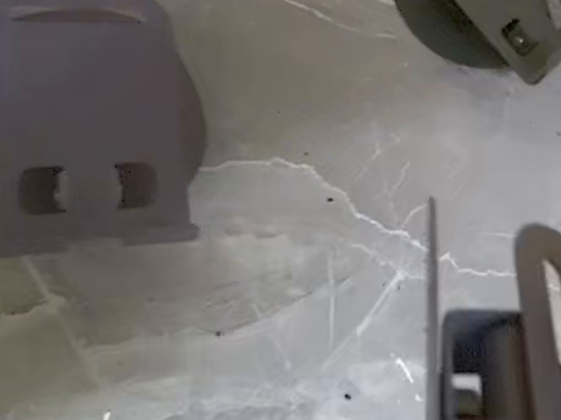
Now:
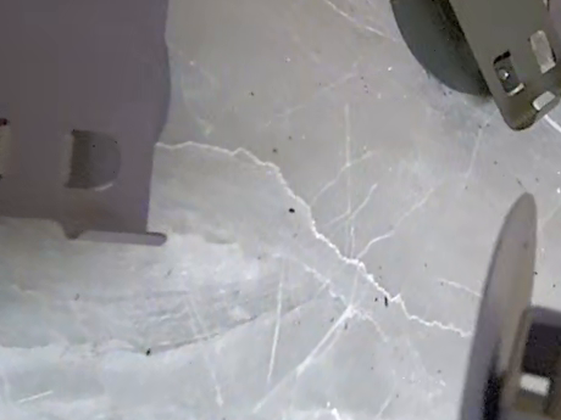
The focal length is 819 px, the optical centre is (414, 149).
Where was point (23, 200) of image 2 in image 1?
[86, 225]
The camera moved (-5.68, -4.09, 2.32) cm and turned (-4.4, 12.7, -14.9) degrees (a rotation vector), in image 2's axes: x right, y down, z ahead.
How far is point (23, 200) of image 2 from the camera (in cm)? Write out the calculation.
Match in image 1: (86, 225)
Lens distortion: small
Corrected for the turn = (86, 225) rotated by (4.4, -12.7, 14.9) degrees = (-149, 45)
Shift in x = -149 - 23 = -172 px
Pixels from centre = -149 - 414 = -563 px
Depth = (focal length * move right - pixels from centre * move ahead) / shift = (819 * (-5.68) - (-563) * 2.32) / (-172) = (-4651.92 - (-1306.16)) / (-172) = -3345.76 / (-172) = 19.5 cm
